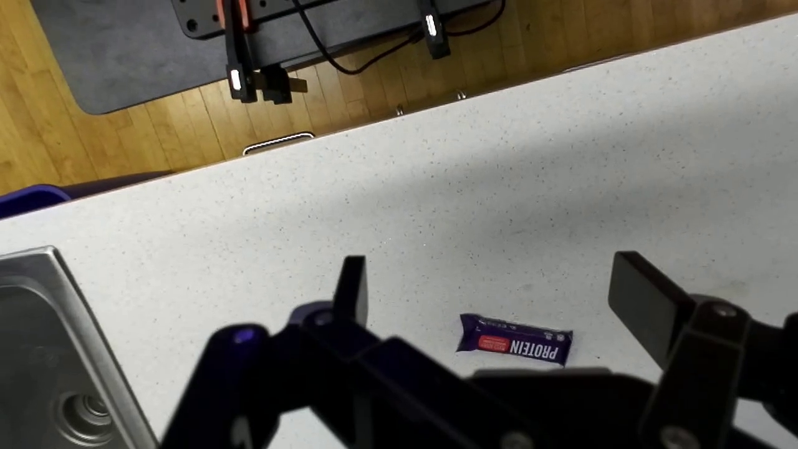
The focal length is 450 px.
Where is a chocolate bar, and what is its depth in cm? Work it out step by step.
Pixel: (494, 335)
Edges: (463, 332), (570, 346)
Apparent size = √((570 - 463)² + (346 - 332)²) = 108 px
True size ≈ 13.2 cm
Depth = focal length · true size / apparent size = 450 · 13.2 / 108 = 55.0 cm
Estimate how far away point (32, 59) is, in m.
1.334
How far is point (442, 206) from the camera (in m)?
0.519
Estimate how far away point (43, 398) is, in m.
0.770
